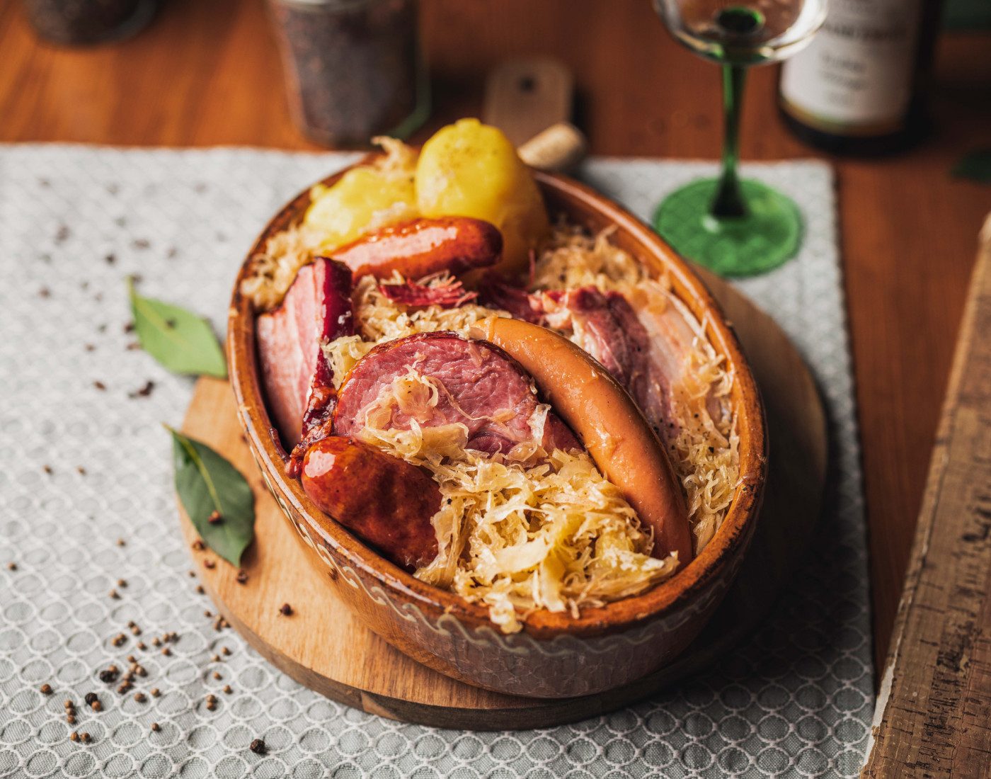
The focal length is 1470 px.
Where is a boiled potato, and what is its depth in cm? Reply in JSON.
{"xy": [483, 186], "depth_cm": 64.0}
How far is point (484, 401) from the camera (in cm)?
56.1
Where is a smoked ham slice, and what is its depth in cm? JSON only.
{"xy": [301, 345], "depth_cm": 60.7}
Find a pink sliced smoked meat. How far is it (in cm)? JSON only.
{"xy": [462, 391], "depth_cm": 56.2}
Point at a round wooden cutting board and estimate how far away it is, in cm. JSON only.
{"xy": [462, 704], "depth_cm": 58.2}
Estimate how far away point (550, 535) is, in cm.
53.6
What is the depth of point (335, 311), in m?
0.593
